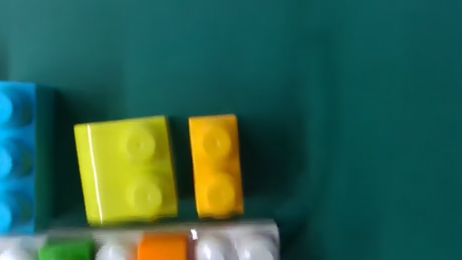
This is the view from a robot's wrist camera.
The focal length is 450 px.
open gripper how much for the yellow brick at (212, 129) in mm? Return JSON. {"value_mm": 29}
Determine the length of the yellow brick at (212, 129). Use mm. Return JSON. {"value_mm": 64}
